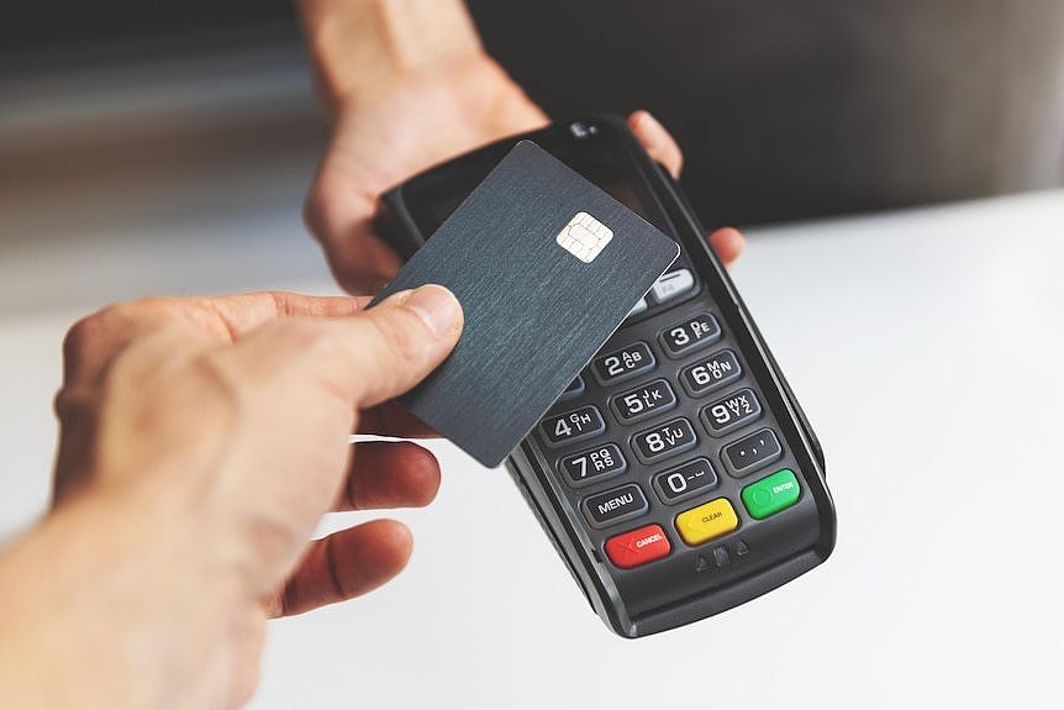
Is point (897, 317) nearer the camera than the payment terminal is?
Answer:
no
In this photo, does the black credit card @ (526, 296) lie less than 0.89 metres from the point the shot was taken from?
Answer:
yes
Compute the norm of the vector from the black credit card @ (526, 296) to the numeric key @ (664, 440). In m, please.
Answer:
0.069
How far is the numeric key @ (664, 440) from where the picture was taken in m?
Answer:
0.519
how far between the payment terminal @ (657, 416) and point (897, 317)
In m, please.
Answer:
0.164
hey which is further back, point (900, 442) or point (742, 487)
Answer:
point (900, 442)
